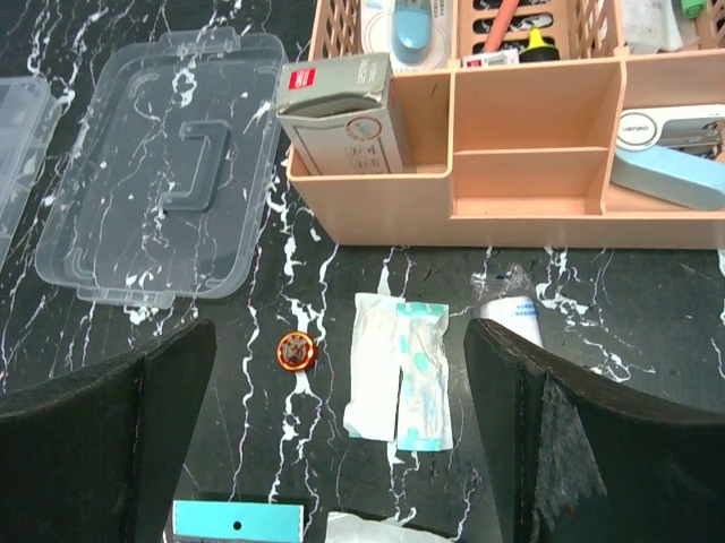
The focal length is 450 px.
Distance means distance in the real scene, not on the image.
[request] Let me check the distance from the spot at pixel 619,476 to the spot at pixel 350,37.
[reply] The distance is about 33.1 cm.
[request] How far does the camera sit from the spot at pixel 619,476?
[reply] I'd estimate 6.4 cm.
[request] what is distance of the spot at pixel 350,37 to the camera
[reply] That's 32.2 cm.
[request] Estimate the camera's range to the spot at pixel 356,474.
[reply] Depth: 26.0 cm.
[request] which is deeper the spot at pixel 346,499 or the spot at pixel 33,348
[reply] It's the spot at pixel 33,348.
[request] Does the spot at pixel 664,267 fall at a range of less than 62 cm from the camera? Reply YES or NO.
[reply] YES
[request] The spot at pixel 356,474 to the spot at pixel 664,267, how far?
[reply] Around 21.9 cm.
